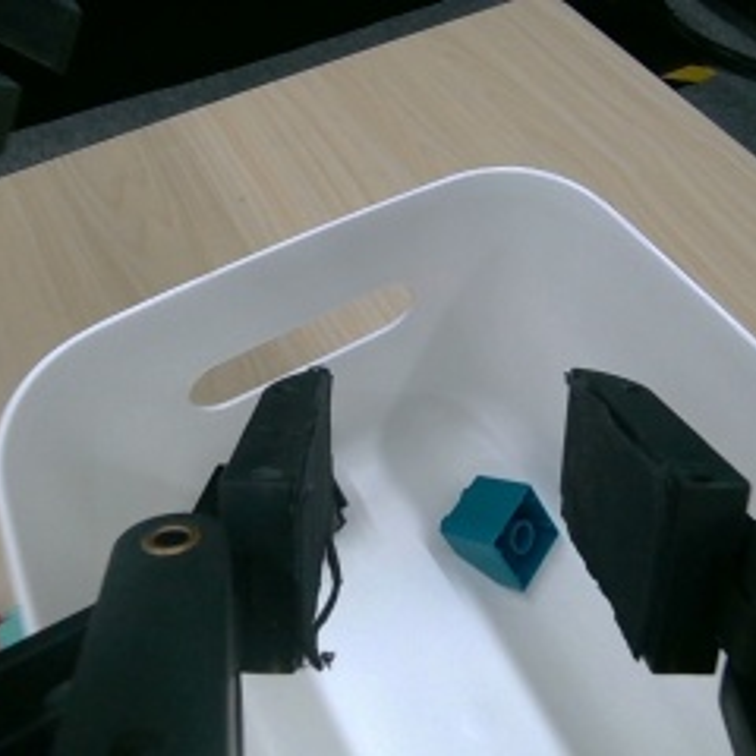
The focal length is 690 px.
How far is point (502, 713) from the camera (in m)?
0.26
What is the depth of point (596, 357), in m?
0.23
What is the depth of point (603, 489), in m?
0.09
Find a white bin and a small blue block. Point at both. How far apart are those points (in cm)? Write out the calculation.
White bin: at (489, 669), depth ≈ 26.9 cm
Small blue block: at (499, 527), depth ≈ 26.8 cm
Gap in the image plane ≈ 5.6 cm
Depth gap = 26.9 - 26.8 = 0.1 cm
Total distance = √(gap in the image plane² + depth gap²) = √(5.6² + 0.1²) = 5.6 cm
